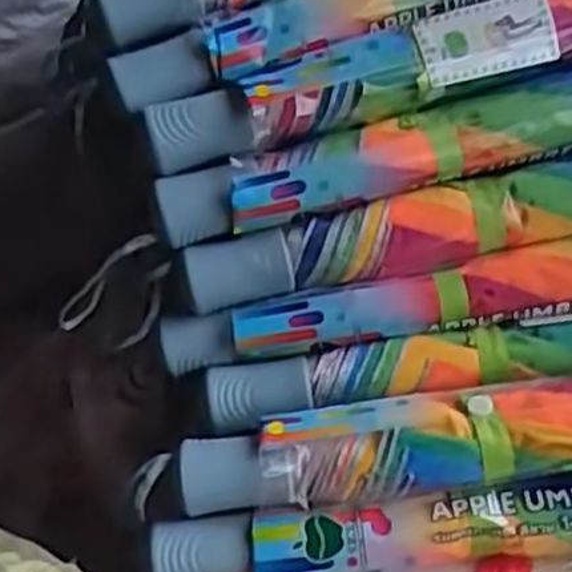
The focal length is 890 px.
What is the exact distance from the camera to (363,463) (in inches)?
16.92

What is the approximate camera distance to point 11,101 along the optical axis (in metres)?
0.873

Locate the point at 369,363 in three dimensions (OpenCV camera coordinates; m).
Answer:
(0.044, 0.041, 0.473)

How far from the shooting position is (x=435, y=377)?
47.2cm

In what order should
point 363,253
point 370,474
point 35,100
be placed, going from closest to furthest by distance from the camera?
1. point 370,474
2. point 363,253
3. point 35,100

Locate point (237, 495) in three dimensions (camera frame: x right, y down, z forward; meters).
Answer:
(-0.024, 0.105, 0.448)

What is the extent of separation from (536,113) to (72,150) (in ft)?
1.858

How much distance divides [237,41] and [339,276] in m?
0.137

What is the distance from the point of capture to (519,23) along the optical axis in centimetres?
47.9

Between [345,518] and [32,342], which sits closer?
[345,518]

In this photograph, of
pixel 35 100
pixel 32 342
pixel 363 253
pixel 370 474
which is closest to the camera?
pixel 370 474

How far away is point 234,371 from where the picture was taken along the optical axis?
485 mm

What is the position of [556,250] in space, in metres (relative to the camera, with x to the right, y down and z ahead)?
(0.148, -0.019, 0.483)

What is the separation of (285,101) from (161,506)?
0.215 meters

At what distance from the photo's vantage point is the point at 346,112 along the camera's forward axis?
0.467 meters

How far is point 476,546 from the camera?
0.438 meters

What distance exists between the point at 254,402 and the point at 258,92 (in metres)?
0.162

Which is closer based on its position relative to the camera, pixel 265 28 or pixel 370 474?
pixel 370 474

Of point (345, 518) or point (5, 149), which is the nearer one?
point (345, 518)

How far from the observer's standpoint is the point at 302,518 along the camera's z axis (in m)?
0.442

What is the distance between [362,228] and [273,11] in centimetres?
12.5

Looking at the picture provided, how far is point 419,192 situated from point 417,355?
0.087 meters

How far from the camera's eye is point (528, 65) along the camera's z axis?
48.4cm
